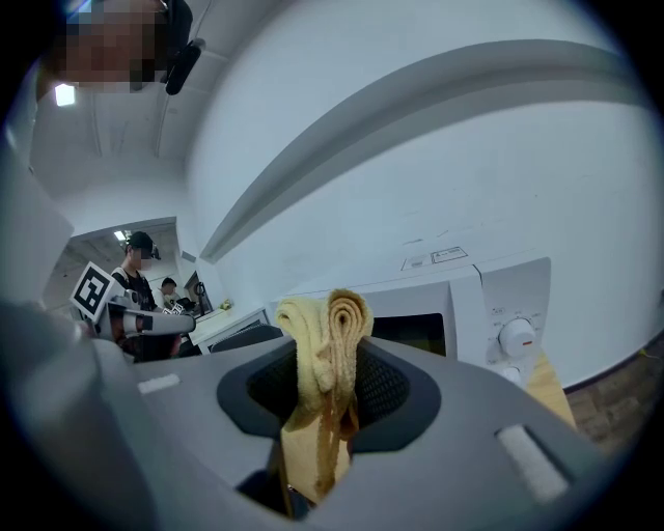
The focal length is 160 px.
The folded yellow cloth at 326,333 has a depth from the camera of 9.2 centimetres.
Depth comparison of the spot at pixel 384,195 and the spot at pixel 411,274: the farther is the spot at pixel 384,195.
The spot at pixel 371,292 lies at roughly 18.5 centimetres from the camera.
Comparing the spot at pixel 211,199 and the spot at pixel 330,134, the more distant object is the spot at pixel 211,199.
